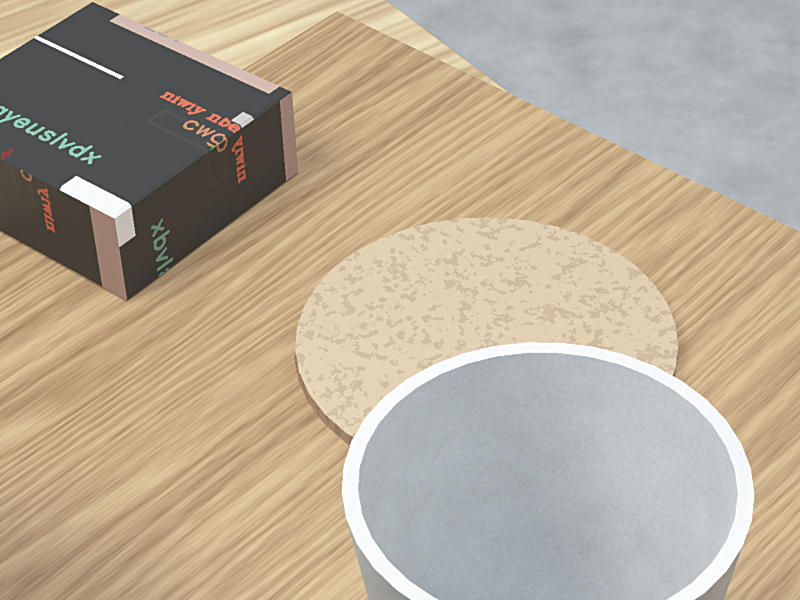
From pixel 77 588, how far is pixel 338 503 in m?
0.067

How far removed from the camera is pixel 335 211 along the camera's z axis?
580 millimetres

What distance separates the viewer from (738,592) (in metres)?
0.468

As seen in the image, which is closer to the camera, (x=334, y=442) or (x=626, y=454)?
(x=626, y=454)

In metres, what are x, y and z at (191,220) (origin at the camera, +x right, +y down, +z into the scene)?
(-0.059, -0.022, 0.560)

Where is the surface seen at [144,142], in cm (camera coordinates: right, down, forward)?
(-7.2, -4.4, 55.7)

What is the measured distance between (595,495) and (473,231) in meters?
0.157

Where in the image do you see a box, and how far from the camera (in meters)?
(132,146), 0.555 meters

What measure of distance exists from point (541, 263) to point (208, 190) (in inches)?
3.78

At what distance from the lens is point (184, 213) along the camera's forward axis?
55.6cm

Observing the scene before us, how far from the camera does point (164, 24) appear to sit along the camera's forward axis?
2.173 ft

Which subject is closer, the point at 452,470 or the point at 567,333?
the point at 452,470

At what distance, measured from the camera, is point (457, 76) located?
63.1 centimetres

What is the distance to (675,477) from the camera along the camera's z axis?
15.93 inches

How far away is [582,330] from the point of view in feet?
1.747

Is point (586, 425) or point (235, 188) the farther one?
point (235, 188)

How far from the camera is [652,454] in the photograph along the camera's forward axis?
1.338ft
